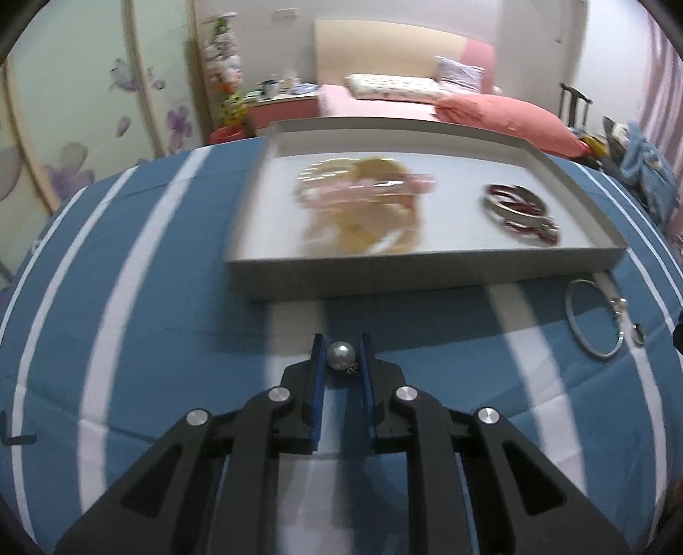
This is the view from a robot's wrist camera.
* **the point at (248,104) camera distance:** 147 centimetres.
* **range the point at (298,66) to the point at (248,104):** 51 centimetres.
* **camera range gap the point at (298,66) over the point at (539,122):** 68 centimetres.
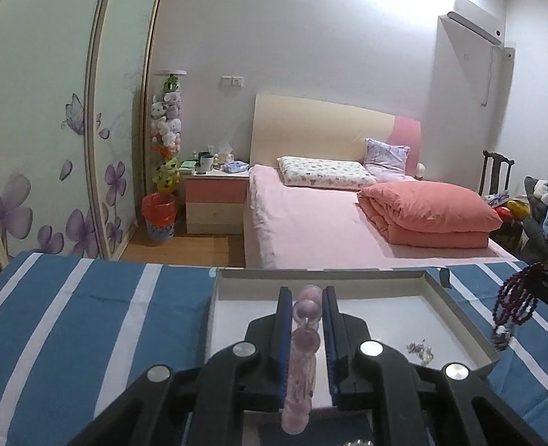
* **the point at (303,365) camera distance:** 11 centimetres.
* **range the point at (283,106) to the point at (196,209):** 101 centimetres.
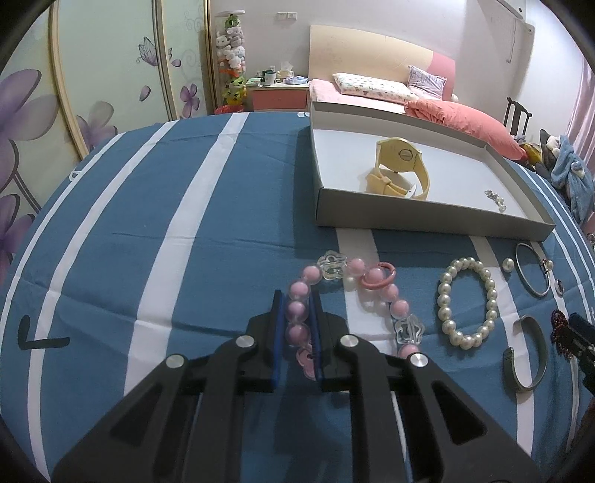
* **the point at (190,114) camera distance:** 137 centimetres.
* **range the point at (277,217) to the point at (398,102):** 181 centimetres.
